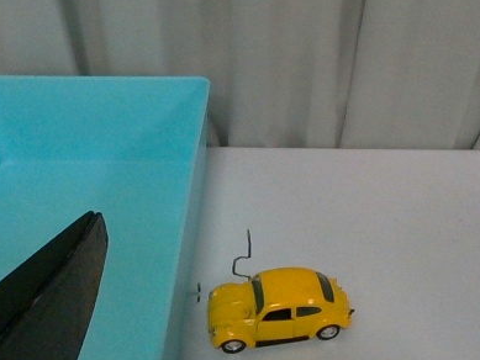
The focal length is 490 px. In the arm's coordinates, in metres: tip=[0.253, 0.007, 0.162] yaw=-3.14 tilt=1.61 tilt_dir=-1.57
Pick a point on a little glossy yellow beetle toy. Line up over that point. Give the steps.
Little glossy yellow beetle toy: at (278, 308)
Going straight down, the gripper lands: below the image
Error right in the image ≈ 0.013 m
Error up in the image ≈ 0.157 m
Image right, in the arm's axes = (cos(yaw), sin(yaw)) = (cos(-3.14), sin(-3.14)) = (-1.000, -0.002)
Image up, in the arm's axes = (-sin(yaw), cos(yaw)) = (0.002, -1.000)
Move = error right × image right + error up × image up = 0.013 × (-1.000, -0.002) + 0.157 × (0.002, -1.000) = (-0.013, -0.157) m
Goal = tip + move = (0.253, 0.007) + (-0.013, -0.157) = (0.240, -0.150) m
Length of the move = √((-0.013)² + (-0.157)²) = 0.158 m
Lined up before the move (within 0.02 m)? 0.158 ≥ 0.02, so no
